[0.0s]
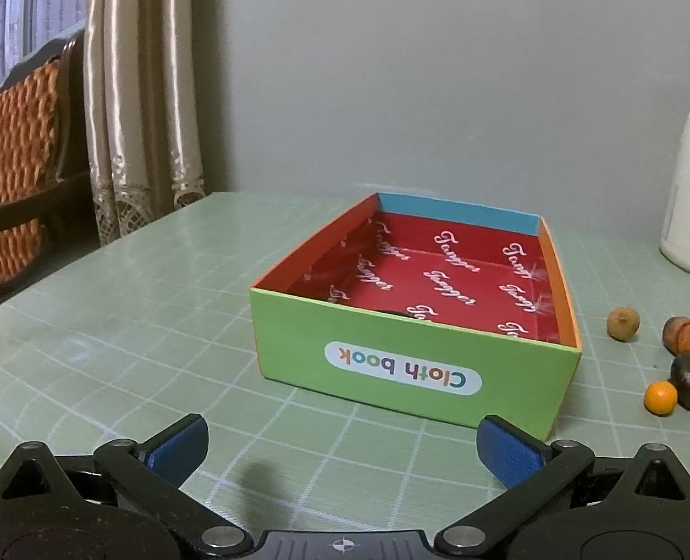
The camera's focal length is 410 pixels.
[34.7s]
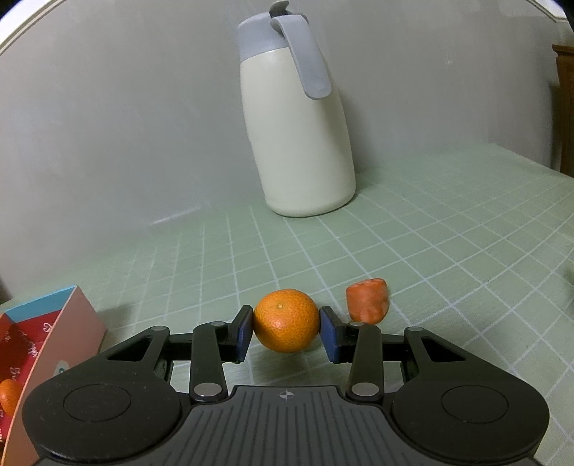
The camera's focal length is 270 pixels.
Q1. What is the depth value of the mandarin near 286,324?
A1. ~13.2 centimetres.

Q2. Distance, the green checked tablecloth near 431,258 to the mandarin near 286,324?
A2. ~15.4 centimetres.

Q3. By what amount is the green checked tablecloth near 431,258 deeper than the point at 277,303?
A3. ~7.4 centimetres.

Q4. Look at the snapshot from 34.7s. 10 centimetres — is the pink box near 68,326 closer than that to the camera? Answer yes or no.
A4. No.

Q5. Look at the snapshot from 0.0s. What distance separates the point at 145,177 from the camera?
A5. ~64.6 centimetres.

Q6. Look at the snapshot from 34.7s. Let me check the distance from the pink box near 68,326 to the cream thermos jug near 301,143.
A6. ~29.9 centimetres.

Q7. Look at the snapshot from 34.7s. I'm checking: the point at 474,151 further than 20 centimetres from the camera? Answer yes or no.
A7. Yes.

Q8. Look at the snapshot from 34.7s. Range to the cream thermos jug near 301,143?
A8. ~28.4 centimetres.

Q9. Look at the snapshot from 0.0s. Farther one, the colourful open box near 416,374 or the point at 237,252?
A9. The point at 237,252.

